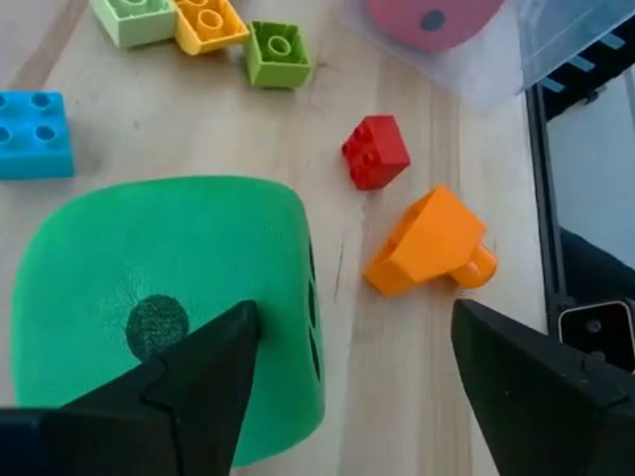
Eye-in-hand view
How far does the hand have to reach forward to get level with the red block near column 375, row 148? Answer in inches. 5.7 inches
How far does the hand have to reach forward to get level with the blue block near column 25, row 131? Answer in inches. 3.3 inches
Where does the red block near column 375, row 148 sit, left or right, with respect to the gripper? Right
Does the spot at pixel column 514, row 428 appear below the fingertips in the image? Yes
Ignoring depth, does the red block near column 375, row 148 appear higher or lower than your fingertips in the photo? Higher
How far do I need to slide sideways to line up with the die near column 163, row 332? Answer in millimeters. Left by 50 millimeters
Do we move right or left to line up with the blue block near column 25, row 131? Left
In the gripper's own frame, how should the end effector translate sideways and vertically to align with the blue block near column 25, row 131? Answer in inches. Left by 5.2 inches / up by 1.5 inches
